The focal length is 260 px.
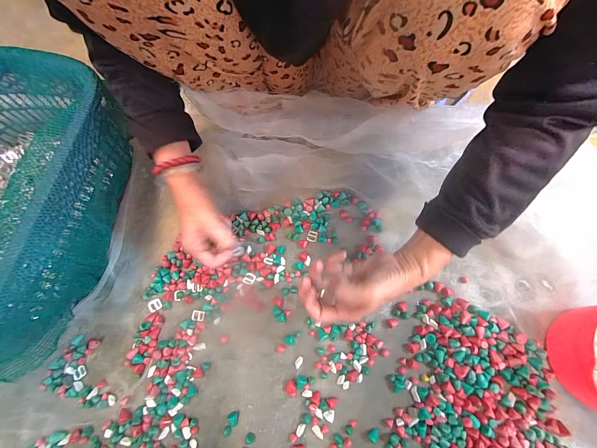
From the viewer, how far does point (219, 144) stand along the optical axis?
0.391m

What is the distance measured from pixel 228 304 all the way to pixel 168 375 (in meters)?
0.125

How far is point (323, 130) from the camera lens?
33.0cm

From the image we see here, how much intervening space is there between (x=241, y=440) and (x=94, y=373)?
0.246 metres

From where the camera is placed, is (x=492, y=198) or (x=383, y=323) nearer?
(x=492, y=198)

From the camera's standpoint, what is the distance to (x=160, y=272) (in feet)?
1.416

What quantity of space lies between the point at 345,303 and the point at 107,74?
371 millimetres

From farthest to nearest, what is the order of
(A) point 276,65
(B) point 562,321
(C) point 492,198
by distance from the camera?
(B) point 562,321, (A) point 276,65, (C) point 492,198

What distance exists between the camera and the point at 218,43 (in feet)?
0.687

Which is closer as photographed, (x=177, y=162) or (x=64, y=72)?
(x=177, y=162)

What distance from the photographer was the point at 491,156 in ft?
0.815

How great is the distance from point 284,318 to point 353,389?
0.140 m

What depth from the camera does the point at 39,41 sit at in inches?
34.51

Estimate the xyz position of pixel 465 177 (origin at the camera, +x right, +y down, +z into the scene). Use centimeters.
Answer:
(17.2, -4.7, 26.9)

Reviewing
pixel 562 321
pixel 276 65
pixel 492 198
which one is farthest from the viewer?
pixel 562 321

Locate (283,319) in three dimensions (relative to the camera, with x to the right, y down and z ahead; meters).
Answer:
(-0.023, 0.145, 0.397)

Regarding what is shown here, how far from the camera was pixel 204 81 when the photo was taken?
28.1 centimetres

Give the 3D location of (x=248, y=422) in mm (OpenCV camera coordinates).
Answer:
(-68, 271, 359)

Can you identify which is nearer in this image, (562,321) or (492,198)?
(492,198)

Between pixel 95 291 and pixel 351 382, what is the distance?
40.5cm

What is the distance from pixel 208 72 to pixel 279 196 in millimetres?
212

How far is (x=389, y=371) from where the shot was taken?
14.98 inches

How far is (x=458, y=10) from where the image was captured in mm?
125
